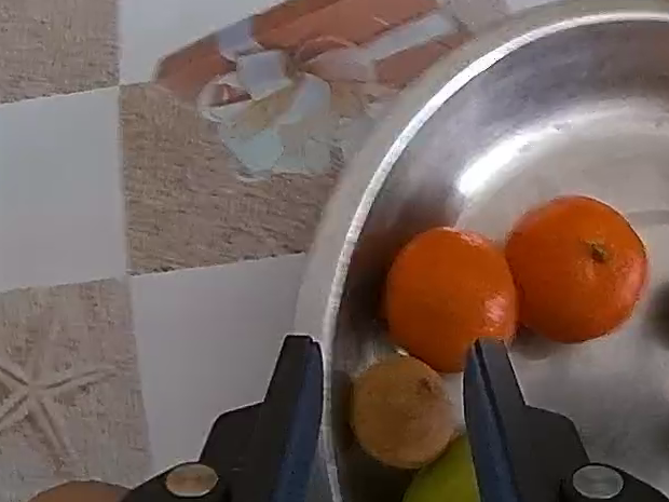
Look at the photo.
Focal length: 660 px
If a line-scan sensor read this frame column by column starting from the left edge, which would it capture first, the tangerine at pixel (x=575, y=256) or the brown round fruit at pixel (x=401, y=411)?
A) the brown round fruit
B) the tangerine
A)
To move the steel bowl at pixel (x=617, y=99) closer to the middle of the picture, which way would it have to go, left or right?
A) left
B) right
A)
Would it be wrong to say the tangerine at pixel (x=575, y=256) is in the left half of the picture?
A) yes
B) no
A)
